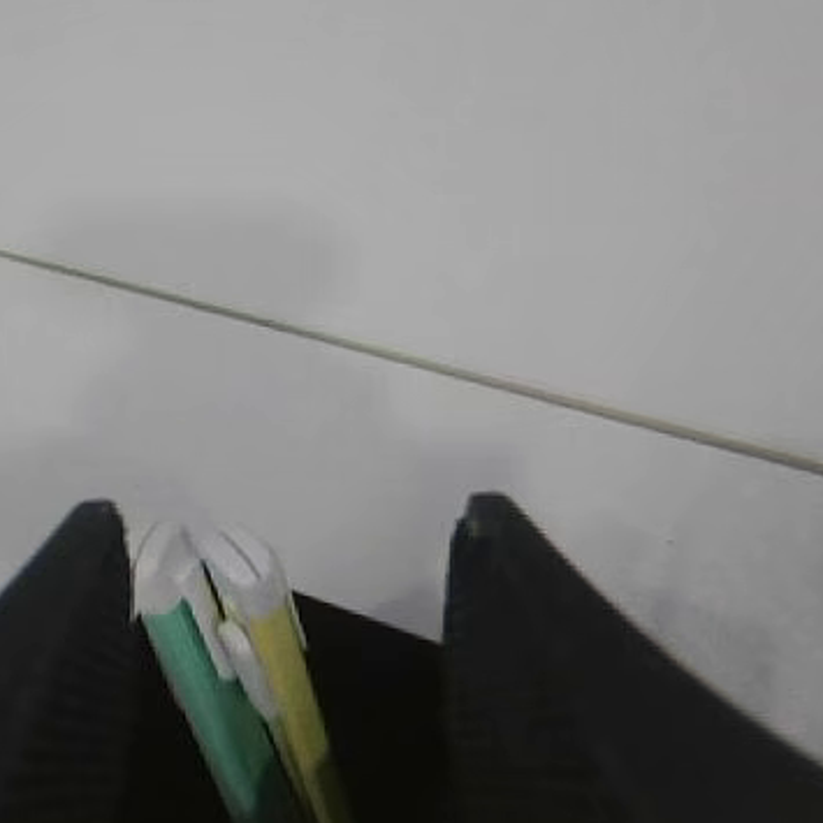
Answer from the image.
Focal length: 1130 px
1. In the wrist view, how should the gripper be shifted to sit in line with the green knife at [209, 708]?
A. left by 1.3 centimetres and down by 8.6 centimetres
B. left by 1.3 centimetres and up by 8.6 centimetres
A
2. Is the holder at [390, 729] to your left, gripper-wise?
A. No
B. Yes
A
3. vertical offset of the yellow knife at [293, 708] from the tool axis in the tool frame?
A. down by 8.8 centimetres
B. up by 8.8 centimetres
A
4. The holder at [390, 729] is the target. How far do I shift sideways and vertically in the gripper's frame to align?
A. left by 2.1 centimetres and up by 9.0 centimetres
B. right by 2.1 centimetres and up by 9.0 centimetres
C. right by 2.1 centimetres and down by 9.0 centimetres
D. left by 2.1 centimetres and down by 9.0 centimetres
C
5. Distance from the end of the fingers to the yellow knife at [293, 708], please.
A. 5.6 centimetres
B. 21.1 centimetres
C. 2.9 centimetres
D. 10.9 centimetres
D
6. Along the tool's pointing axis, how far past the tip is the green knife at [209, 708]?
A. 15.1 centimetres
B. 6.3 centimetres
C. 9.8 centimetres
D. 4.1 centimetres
B
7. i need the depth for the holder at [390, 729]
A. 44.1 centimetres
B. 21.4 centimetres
B
